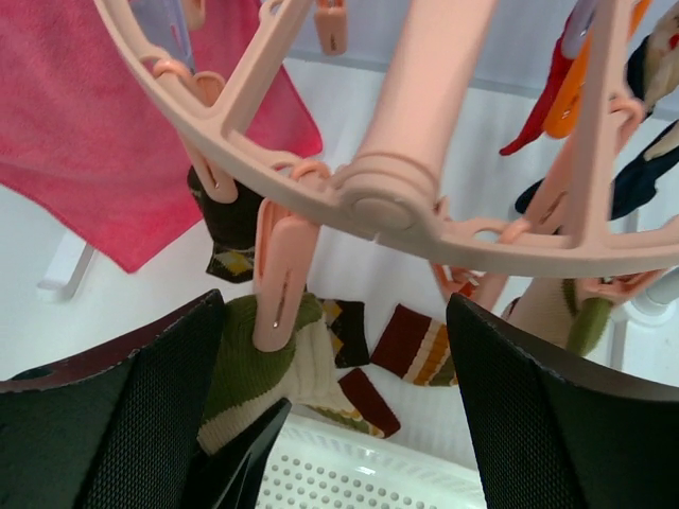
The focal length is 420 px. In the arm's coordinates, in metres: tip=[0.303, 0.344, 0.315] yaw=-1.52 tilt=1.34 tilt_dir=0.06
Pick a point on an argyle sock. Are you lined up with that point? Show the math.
Argyle sock: at (414, 347)
Where the gripper would land if lowered straight down: (357, 405)
Offset right in the picture ≈ 0.060 m
Offset up in the picture ≈ 0.056 m
Picture right, in the arm's axes = (cos(yaw), sin(yaw)) = (cos(-1.52), sin(-1.52)) = (0.051, -0.999)
Picture up, in the arm's axes = (-sin(yaw), cos(yaw)) = (0.999, 0.051)
Move = offset right · picture right + offset up · picture up = 0.060 · (0.051, -0.999) + 0.056 · (0.999, 0.051) = (0.059, -0.057) m
Target = tip + move = (0.303, 0.344) + (0.059, -0.057) = (0.362, 0.287) m
Length of the move = √(0.059² + (-0.057)²) = 0.082 m
Lined up (within 0.02 m)? 0.082 ≥ 0.02, so no
